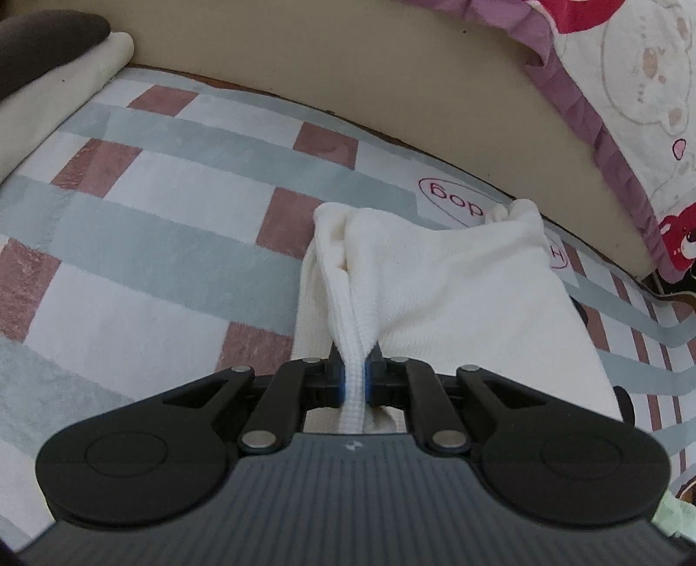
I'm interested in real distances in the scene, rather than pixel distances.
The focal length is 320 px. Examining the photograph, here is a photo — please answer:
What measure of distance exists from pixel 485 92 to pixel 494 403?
1.348ft

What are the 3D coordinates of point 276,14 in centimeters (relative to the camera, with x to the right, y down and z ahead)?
(-8.9, -31.7, 29.5)

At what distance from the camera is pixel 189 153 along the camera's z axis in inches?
10.67

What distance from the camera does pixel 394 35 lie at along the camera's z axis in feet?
1.022

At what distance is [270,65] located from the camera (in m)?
0.353

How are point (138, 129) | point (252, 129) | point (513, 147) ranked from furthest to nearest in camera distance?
1. point (513, 147)
2. point (252, 129)
3. point (138, 129)

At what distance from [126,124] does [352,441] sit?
36.7 cm

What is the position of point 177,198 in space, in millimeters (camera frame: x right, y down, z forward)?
(-140, -63, 237)

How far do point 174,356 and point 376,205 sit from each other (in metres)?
0.236

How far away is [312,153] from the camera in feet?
1.113

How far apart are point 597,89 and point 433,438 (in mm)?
494

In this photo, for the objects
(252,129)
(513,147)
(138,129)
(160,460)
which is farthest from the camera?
(513,147)

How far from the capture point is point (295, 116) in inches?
14.73

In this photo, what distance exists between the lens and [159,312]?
182 millimetres

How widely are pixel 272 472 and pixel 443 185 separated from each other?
16.12 inches

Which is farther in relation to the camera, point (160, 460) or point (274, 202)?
point (274, 202)

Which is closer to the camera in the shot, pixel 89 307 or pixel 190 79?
pixel 89 307

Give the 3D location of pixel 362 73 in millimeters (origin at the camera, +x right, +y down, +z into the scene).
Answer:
(16, -254, 355)

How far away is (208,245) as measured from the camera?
225 mm

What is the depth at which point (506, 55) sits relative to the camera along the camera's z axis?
0.300 meters

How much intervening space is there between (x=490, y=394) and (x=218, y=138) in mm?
331

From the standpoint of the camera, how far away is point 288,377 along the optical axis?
0.091 m

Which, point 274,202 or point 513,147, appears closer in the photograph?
point 274,202
